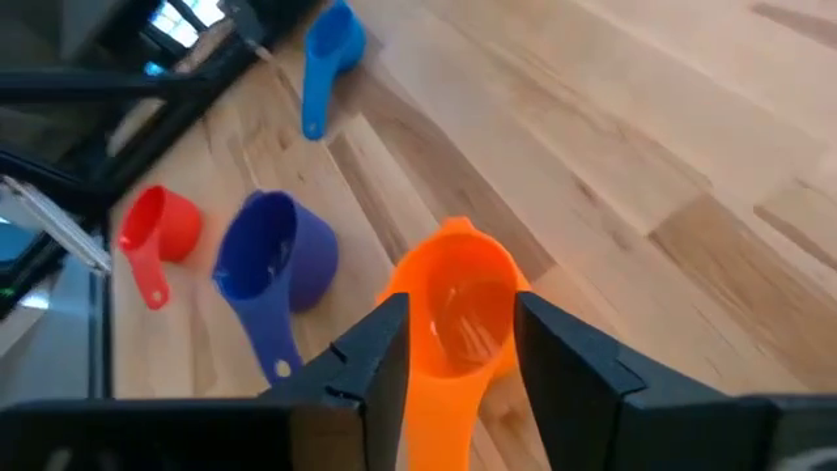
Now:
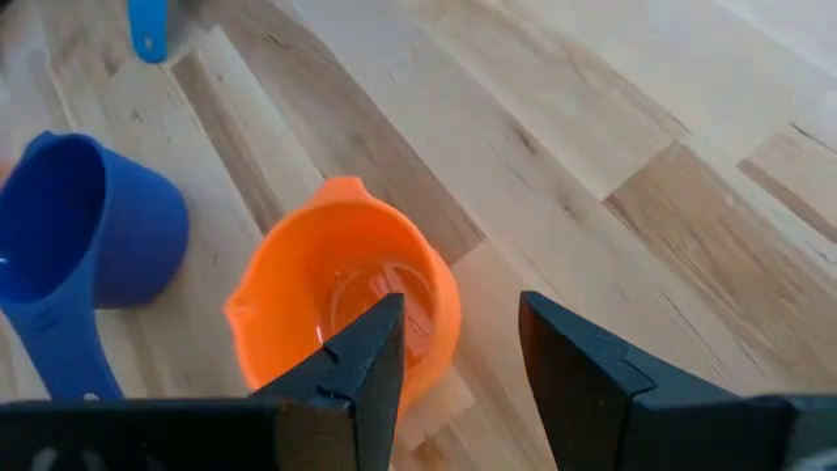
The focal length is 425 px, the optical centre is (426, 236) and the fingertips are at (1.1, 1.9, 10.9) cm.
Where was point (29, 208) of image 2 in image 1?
[244, 240]
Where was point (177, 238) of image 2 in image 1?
[331, 264]
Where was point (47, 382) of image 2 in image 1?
[257, 351]
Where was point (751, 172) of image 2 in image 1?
[763, 214]
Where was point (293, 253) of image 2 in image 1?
[419, 271]
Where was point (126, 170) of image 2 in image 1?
[305, 215]
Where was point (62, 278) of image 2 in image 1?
[265, 285]
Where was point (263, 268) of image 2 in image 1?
[398, 282]
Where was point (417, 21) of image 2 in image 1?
[507, 108]
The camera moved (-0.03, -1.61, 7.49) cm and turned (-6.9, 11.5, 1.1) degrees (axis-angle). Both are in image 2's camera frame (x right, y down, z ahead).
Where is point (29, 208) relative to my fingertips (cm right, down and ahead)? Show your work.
Match in image 1: (244, 240)
Lens distortion: small
Corrected for the turn = (244, 240) rotated by (6.9, -11.5, -1.1) degrees = (130, 191)
Shift in x = 130 - 29 = 101 px
Pixels from centre = 130 - 426 = -296 px
Depth = (focal length * move right - pixels from centre * move ahead) / shift = (425 * (-0.03) - (-296) * 7.49) / 101 = (-12.75 - (-2217.04)) / 101 = 2204.29 / 101 = 21.8 cm
Right of the camera ≈ -20.7 cm
Down from the camera ≈ -1.5 cm
From the fingertips = (right, down, depth) - fingertips = (-20.7, -1.5, 21.8) - (1.1, 1.9, 10.9) = (-21.8, -3.4, 10.9) cm
Between the fingers? no
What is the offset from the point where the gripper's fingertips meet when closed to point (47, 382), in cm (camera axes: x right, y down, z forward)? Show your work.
Match in image 1: (257, 351)
Lens distortion: small
Corrected for the turn = (257, 351) rotated by (6.9, -11.5, -1.1) degrees = (157, 311)
Shift in x = 157 - 47 = 110 px
Pixels from centre = 157 - 426 = -269 px
Depth = (focal length * move right - pixels from centre * move ahead) / shift = (425 * (-0.03) - (-269) * 7.49) / 110 = (-12.75 - (-2014.81)) / 110 = 2002.06 / 110 = 18.2 cm
Right of the camera ≈ -16.5 cm
Down from the camera ≈ 6.3 cm
From the fingertips = (right, down, depth) - fingertips = (-16.5, 6.3, 18.2) - (1.1, 1.9, 10.9) = (-17.6, 4.4, 7.3) cm
Between the fingers? no
